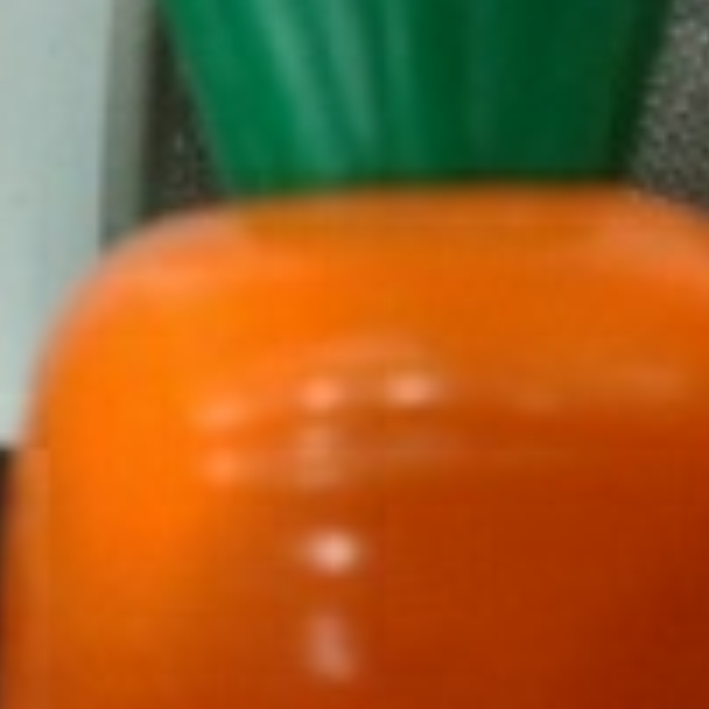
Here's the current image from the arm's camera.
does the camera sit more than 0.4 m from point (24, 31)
no
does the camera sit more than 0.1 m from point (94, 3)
yes
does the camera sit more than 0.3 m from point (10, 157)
no
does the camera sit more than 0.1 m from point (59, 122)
yes
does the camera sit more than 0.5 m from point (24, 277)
no
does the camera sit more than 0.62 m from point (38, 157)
no
